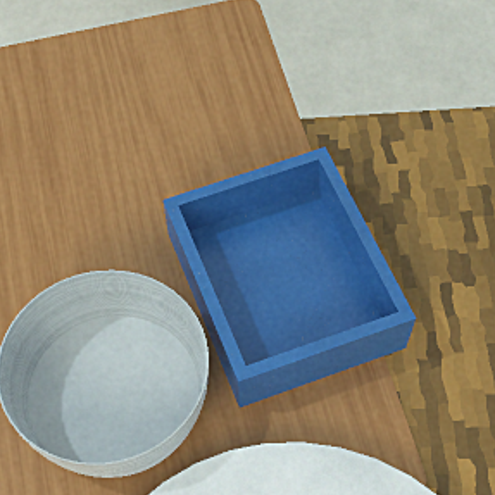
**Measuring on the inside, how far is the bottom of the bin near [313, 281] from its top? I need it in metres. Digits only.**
0.035

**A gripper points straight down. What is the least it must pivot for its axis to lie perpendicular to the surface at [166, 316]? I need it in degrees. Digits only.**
78

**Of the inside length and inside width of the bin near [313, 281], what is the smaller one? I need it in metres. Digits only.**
0.103

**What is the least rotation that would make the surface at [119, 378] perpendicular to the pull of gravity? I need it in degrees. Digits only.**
0

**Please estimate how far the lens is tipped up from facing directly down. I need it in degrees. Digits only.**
32

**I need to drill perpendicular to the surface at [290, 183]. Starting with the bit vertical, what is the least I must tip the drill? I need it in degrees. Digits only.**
90

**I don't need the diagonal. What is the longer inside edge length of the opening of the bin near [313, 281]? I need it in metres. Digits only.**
0.127

